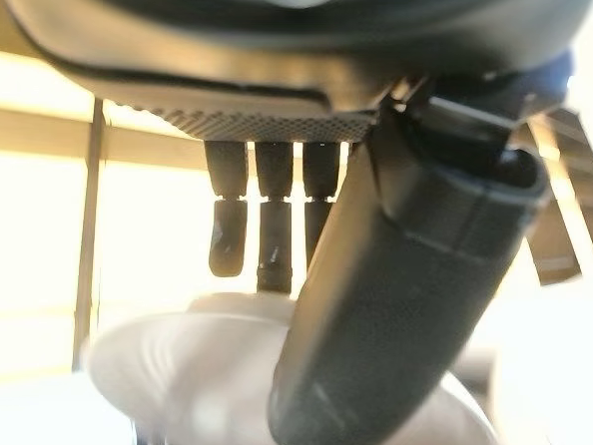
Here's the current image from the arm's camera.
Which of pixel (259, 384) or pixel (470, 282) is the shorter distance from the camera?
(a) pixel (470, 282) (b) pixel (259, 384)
(a)
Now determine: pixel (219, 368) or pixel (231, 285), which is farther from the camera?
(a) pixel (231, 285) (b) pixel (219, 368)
(a)
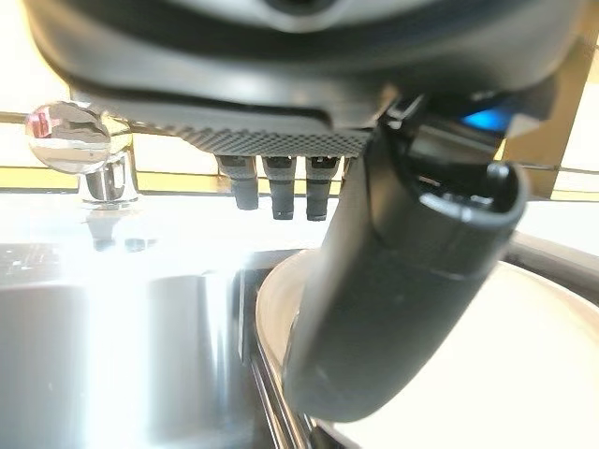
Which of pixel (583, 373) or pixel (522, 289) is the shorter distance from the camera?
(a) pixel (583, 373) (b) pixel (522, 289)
(a)
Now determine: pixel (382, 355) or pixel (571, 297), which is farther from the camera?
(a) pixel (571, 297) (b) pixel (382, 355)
(a)
